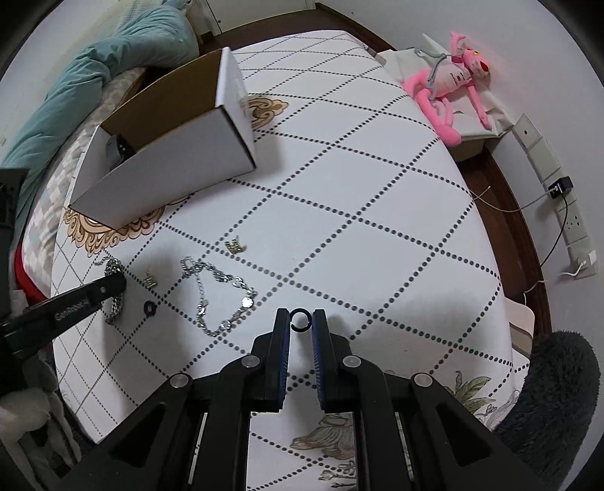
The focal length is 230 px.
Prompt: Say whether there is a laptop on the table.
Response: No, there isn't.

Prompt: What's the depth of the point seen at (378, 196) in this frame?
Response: 159 mm

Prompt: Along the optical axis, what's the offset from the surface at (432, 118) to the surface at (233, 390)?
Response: -350 mm

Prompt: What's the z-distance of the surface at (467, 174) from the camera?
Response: 589 mm

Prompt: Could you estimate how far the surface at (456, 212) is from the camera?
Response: 144 mm

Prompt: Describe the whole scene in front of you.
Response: A table with a white, diamond-patterned cover holds an open white box, silver-coloured chains and a few small items, with a dark ring between the black gripper fingers. A pink plush toy sits beyond the table on the right, near a row of wall sockets with cables plugged in. Teal and patterned fabric is bunched up on the left.

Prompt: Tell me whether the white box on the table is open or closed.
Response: The white box is open at the top.

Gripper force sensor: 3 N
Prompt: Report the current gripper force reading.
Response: 3 N

